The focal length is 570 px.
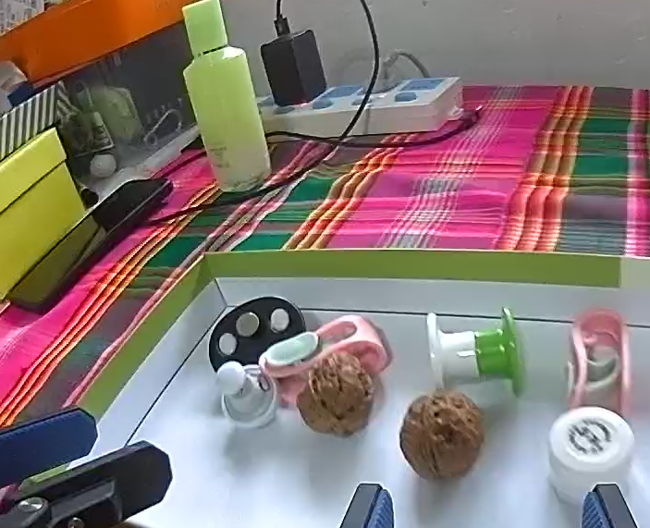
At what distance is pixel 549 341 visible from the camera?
0.214 m

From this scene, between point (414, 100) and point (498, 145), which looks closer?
point (498, 145)

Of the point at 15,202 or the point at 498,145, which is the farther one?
the point at 15,202

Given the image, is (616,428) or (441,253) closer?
(616,428)

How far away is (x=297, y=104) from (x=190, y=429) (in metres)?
0.363

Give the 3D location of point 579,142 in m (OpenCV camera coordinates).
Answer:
(0.176, -0.092, 0.373)

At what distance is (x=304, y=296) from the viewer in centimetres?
27.8

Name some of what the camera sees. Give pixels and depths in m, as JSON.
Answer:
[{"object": "white-and-green spool", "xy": [478, 350], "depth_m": 0.191}, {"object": "white round cap", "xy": [591, 443], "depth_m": 0.150}]

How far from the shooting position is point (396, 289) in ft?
0.824

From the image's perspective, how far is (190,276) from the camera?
283 millimetres

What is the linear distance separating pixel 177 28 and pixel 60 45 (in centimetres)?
15.0

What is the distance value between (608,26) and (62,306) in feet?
1.810

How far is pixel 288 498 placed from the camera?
0.192 metres

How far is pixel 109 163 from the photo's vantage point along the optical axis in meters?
0.638

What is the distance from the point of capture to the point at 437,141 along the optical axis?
428 mm

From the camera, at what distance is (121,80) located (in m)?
0.602

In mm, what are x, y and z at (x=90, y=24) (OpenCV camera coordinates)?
(-267, -261, 544)

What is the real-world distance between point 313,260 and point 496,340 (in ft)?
0.332
